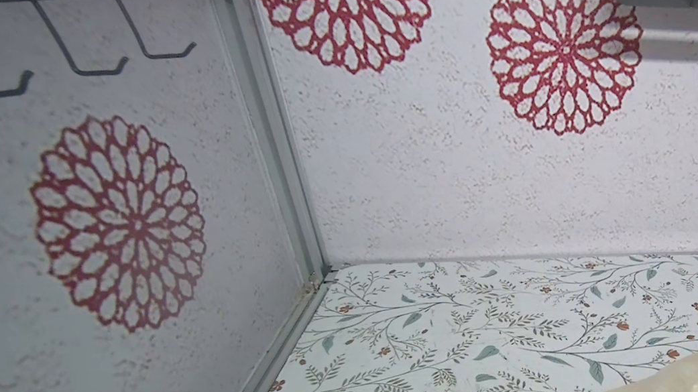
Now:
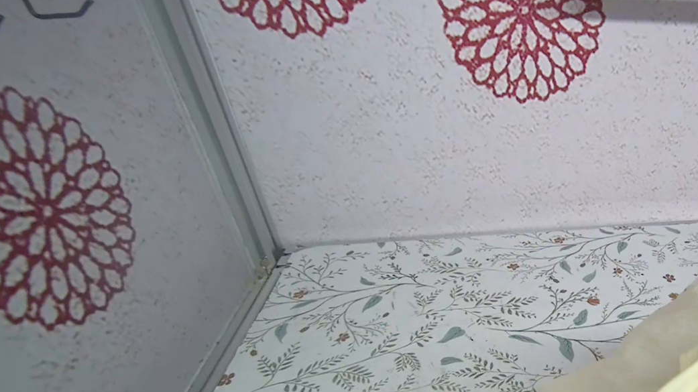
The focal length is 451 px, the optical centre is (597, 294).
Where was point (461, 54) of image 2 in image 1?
[505, 90]
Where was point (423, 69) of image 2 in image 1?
[469, 102]
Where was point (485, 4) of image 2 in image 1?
[530, 44]
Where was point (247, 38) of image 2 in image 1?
[313, 73]
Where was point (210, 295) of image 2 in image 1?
[265, 307]
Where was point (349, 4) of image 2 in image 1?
[406, 43]
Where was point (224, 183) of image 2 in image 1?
[284, 203]
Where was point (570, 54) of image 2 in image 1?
[607, 91]
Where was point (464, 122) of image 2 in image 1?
[505, 152]
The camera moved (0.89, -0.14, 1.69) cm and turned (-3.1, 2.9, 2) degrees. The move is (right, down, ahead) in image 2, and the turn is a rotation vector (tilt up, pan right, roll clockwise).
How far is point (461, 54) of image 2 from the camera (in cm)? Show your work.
Same point in image 1: (505, 90)
Lens distortion: small, but non-square pixels can throw off triangulation
Depth by eye ≈ 56.4 cm
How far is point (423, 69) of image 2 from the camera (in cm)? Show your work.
Same point in image 1: (469, 102)
Lens distortion: small, but non-square pixels can throw off triangulation
Depth by eye ≈ 56.4 cm
